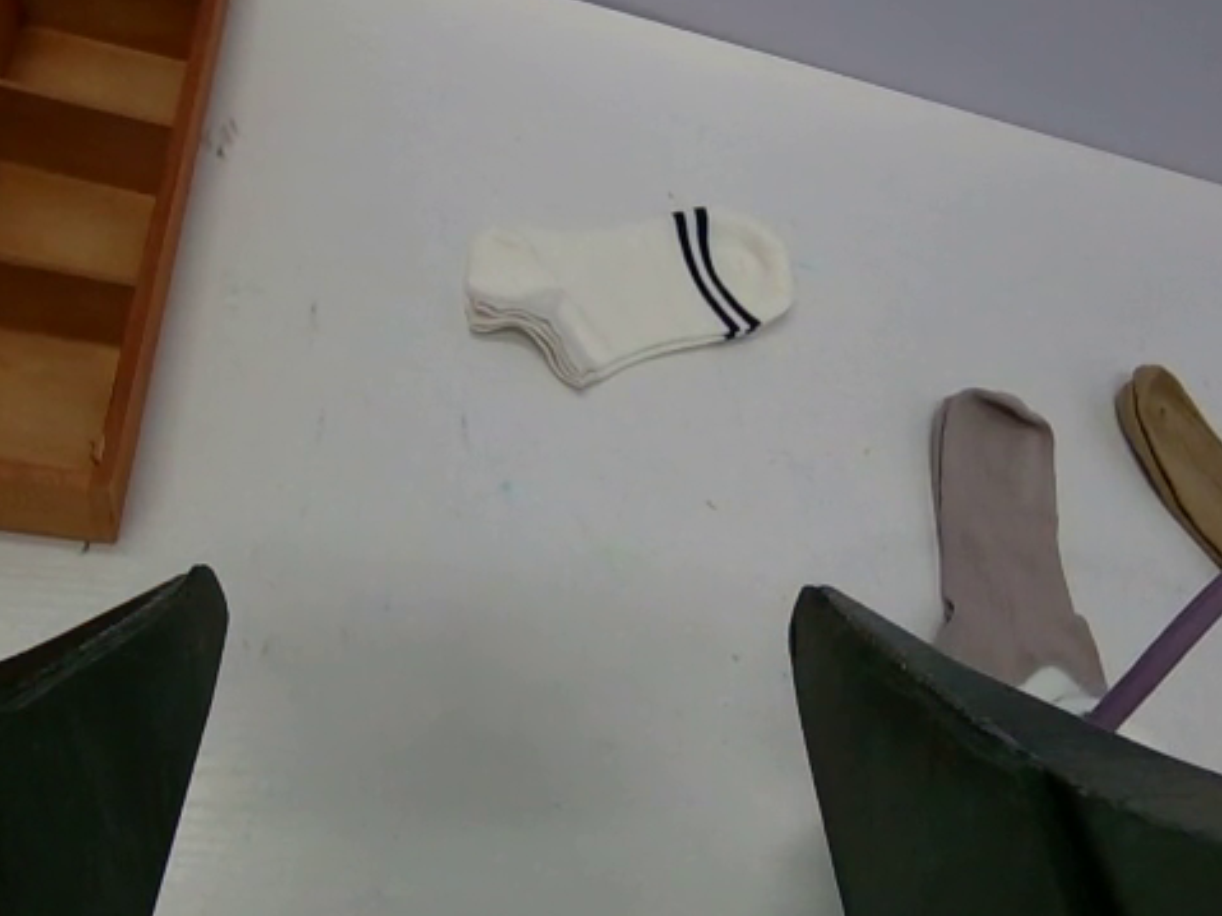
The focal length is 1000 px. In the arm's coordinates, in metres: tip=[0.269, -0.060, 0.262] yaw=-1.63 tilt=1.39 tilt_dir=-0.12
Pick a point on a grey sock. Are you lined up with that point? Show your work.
Grey sock: pixel (1011, 613)
Going straight down, the gripper lands at: (291, 849)
Offset right in the picture ≈ 0.349 m
Offset up in the picture ≈ 0.138 m
Picture right, in the arm's axes = (cos(yaw), sin(yaw)) = (cos(-1.63), sin(-1.63)) = (-0.059, -0.998)
Picture up, in the arm's axes = (-sin(yaw), cos(yaw)) = (0.998, -0.059)
Move = offset right × picture right + offset up × picture up = 0.349 × (-0.059, -0.998) + 0.138 × (0.998, -0.059) = (0.117, -0.356) m
Goal = tip + move = (0.269, -0.060) + (0.117, -0.356) = (0.386, -0.416) m
Distance to move = √(0.117² + (-0.356)²) = 0.375 m
Lined up (within 0.02 m)? 0.375 ≥ 0.02, so no
